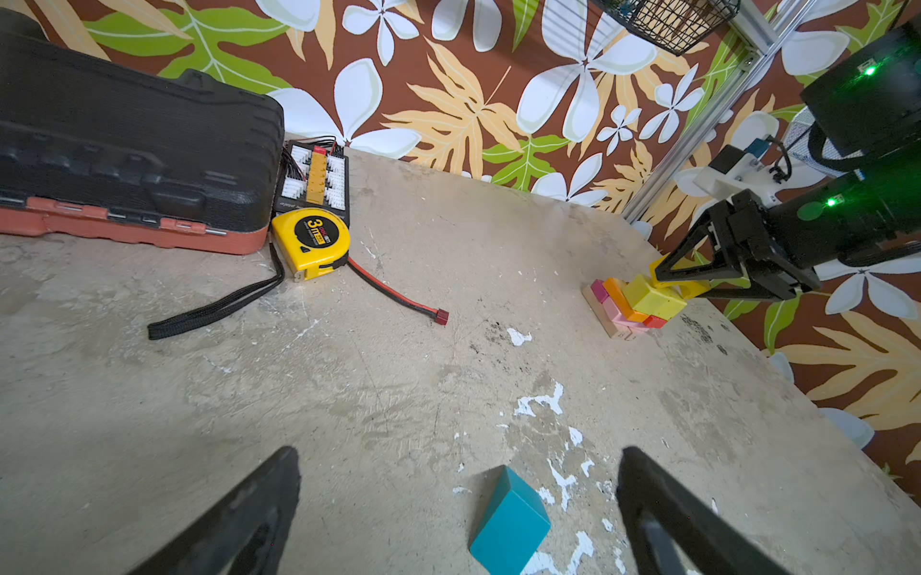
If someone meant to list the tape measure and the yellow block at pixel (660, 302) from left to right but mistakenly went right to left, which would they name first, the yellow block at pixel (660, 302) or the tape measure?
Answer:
the yellow block
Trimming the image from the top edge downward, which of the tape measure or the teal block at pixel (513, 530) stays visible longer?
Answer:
the teal block
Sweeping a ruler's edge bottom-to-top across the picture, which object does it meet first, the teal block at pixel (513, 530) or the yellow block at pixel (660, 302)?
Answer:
the teal block
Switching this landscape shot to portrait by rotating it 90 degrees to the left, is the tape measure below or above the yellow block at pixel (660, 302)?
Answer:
below
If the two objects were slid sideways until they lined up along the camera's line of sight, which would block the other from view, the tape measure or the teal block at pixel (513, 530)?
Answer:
the teal block
